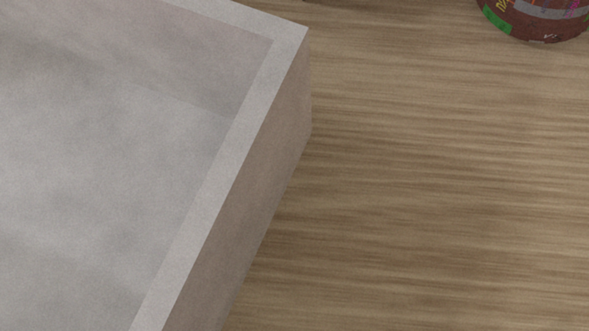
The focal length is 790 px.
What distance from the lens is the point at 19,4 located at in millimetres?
473

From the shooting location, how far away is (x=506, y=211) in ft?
1.549

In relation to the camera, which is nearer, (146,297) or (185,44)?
(146,297)

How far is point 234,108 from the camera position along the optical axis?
481 mm

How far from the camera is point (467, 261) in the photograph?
46.1 cm

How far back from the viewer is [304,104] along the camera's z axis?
17.42 inches

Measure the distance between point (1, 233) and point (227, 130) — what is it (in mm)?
150

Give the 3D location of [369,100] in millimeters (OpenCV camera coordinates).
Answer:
(48, -42, 504)

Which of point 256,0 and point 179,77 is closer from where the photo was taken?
point 179,77

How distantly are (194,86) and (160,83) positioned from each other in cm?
3.0

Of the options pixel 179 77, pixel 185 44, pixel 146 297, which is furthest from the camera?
pixel 179 77

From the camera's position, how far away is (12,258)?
46.8 cm

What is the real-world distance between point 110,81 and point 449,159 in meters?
0.222

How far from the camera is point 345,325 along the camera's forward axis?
0.449 meters

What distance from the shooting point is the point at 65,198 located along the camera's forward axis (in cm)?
48.2

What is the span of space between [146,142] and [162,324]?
18.5cm

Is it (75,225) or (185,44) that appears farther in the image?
(75,225)

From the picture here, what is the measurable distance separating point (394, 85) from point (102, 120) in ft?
0.616

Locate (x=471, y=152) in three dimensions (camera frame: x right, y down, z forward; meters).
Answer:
(0.109, -0.008, 0.488)

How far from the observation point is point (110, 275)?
462 mm

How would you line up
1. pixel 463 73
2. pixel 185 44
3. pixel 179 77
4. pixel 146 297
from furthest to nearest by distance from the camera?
pixel 463 73, pixel 179 77, pixel 185 44, pixel 146 297

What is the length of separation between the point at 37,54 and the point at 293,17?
171mm

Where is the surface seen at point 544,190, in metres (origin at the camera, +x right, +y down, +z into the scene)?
(0.151, 0.015, 0.477)
